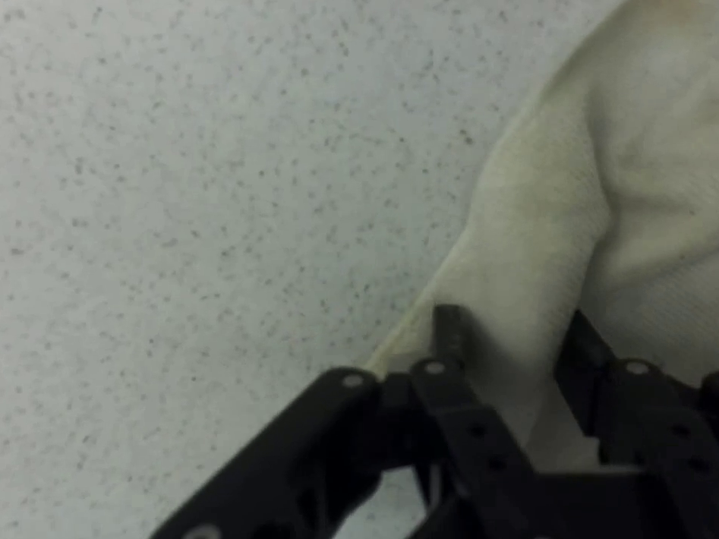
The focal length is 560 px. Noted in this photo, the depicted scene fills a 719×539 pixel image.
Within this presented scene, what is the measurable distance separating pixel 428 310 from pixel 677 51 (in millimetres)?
98

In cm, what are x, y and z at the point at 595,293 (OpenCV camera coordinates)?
(7.0, 0.7, 15.9)

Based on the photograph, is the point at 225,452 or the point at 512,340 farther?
the point at 225,452

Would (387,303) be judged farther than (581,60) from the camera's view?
Yes

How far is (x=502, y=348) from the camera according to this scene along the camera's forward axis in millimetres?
150

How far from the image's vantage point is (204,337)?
172 mm

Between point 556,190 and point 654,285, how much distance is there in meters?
0.04

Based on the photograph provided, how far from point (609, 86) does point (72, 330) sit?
0.17 m

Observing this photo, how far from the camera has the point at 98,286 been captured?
168 millimetres

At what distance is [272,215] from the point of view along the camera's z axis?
6.42 inches

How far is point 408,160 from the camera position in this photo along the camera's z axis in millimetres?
159

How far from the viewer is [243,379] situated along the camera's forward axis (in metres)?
0.18

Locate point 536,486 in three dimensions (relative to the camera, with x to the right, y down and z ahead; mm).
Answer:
(26, 32, 80)

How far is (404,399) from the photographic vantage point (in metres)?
0.12

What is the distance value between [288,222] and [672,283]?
11.4cm

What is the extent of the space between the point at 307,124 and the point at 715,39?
0.11 meters

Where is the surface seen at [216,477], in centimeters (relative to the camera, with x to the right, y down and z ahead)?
(-2.4, 3.5, 9.4)

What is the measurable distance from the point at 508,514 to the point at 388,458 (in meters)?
0.05

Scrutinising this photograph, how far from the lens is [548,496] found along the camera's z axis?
7.7 cm

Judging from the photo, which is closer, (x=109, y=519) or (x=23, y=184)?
(x=23, y=184)

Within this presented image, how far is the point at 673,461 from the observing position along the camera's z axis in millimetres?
86
